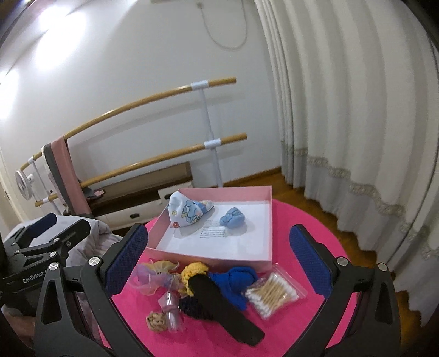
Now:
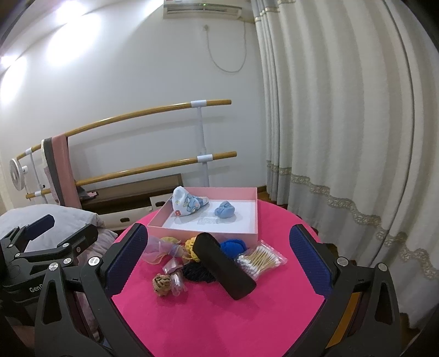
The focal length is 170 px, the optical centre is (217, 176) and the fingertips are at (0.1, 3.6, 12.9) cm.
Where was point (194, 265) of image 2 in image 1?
[192, 300]
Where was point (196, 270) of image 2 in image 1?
[195, 306]
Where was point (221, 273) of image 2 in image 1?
[221, 316]
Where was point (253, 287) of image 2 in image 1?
[260, 336]
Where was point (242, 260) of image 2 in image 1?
[250, 296]
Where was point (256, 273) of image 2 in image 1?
[267, 314]
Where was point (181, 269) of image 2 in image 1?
[177, 307]
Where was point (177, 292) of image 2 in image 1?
[174, 331]
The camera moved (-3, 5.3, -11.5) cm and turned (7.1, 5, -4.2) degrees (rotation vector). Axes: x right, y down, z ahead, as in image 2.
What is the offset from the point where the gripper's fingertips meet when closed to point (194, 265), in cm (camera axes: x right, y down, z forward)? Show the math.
In image 1: (192, 300)
Lens distortion: too large to triangulate
Depth ≈ 31.9 cm
Right of the camera ≈ -4.9 cm
Down from the camera ≈ 18.5 cm
Offset = (right, down, depth) − fingertips = (-4.9, 18.5, 31.9) − (0.1, 3.6, 12.9) = (-5.0, 14.9, 19.0) cm
Between the fingers? no
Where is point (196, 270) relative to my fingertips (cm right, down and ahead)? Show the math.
In image 1: (195, 306)
Lens distortion: too large to triangulate
Depth ≈ 30.9 cm
Right of the camera ≈ -4.3 cm
Down from the camera ≈ 19.2 cm
Offset = (right, down, depth) − fingertips = (-4.3, 19.2, 30.9) − (0.1, 3.6, 12.9) = (-4.4, 15.6, 18.0) cm
Between the fingers? no
